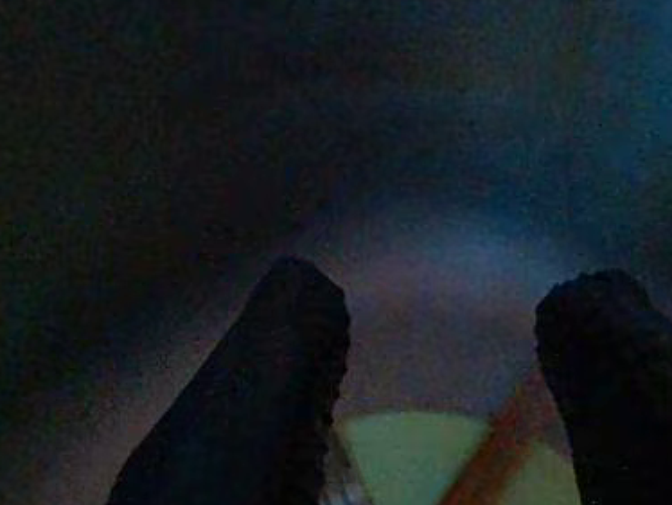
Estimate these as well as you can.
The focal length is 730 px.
Relative to the camera, pixel <378, 216> sits at a depth of 27 cm.
Of pixel <550, 256> and pixel <581, 423>, the camera is closer to pixel <581, 423>.
Of pixel <302, 94> and pixel <308, 498>, the one with the larger depth is pixel <302, 94>.
The distance from the camera to pixel <302, 354> comes out to 8 cm.
In this image, the depth of pixel <200, 428> is roughly 7 cm.
The distance of pixel <302, 94> from pixel <581, 423> is about 17 cm.
